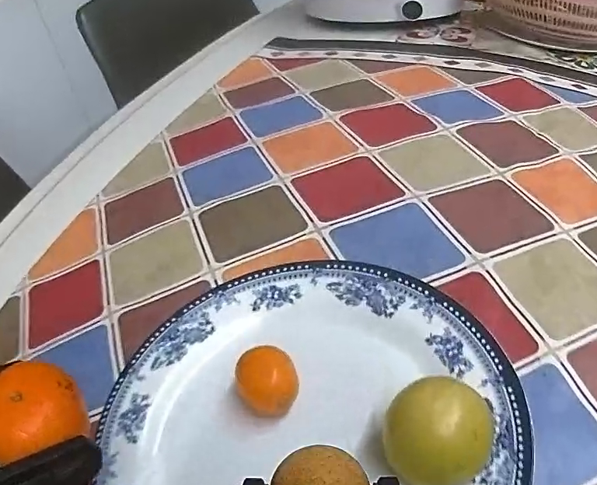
point (233,73) depth (from camera) (millimetres): 586
pixel of the green-yellow fruit: (439,431)
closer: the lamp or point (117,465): lamp not found
point (520,210) distance from viewpoint (millimetres): 316
